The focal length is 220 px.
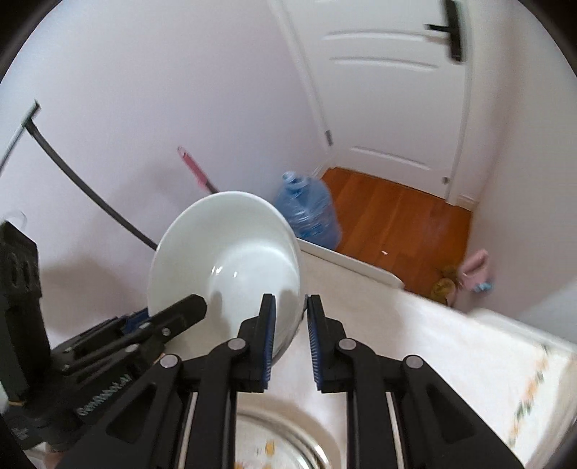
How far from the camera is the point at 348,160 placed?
125.4cm

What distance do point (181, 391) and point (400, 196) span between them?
129.7cm

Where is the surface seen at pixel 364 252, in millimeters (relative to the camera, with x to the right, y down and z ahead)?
(375, 30, 1020)

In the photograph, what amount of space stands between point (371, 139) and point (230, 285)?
116.6cm

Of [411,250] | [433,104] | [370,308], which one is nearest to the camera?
[370,308]

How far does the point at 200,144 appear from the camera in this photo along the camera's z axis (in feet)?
2.22

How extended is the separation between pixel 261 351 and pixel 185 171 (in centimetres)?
75.7

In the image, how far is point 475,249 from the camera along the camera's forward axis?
71.7cm

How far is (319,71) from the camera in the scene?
816 mm

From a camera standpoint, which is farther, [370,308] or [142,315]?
[370,308]

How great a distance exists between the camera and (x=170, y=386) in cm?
4.8

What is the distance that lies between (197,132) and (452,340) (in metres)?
0.84

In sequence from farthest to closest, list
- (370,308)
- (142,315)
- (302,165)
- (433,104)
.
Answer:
(302,165) > (433,104) > (370,308) > (142,315)

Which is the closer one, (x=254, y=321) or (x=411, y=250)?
(x=254, y=321)

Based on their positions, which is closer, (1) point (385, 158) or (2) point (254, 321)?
(2) point (254, 321)

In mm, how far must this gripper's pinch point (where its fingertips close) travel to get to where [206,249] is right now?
66

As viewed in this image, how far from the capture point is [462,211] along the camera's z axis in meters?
0.93

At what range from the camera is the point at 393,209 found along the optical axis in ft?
3.56

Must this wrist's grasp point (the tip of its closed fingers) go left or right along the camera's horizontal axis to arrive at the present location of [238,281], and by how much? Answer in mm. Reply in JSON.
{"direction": "left", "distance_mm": 33}

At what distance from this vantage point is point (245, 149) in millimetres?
836

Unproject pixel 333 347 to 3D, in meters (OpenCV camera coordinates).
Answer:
(0.016, 0.035, 0.070)

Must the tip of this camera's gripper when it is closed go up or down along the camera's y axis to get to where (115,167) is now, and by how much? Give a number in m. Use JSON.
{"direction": "up", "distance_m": 0.269}

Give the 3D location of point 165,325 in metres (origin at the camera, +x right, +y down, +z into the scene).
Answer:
(-0.059, 0.039, 0.091)

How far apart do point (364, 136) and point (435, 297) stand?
872 mm

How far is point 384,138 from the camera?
965 millimetres

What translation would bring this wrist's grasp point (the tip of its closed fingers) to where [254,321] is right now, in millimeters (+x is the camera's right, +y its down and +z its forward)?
(-15, -5, -40)

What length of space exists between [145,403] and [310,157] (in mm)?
1281
